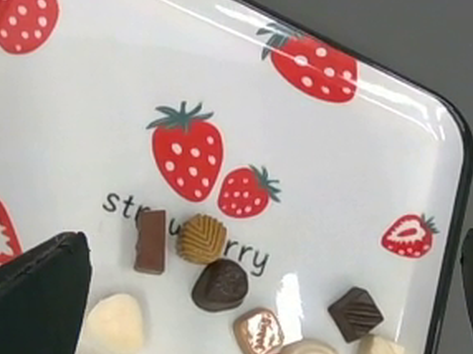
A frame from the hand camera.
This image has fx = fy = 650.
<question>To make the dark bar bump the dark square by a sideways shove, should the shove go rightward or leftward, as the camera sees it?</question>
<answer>rightward</answer>
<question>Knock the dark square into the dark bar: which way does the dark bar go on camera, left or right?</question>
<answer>left</answer>
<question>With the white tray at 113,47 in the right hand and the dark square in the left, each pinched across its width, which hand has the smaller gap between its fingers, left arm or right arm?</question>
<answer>left arm</answer>
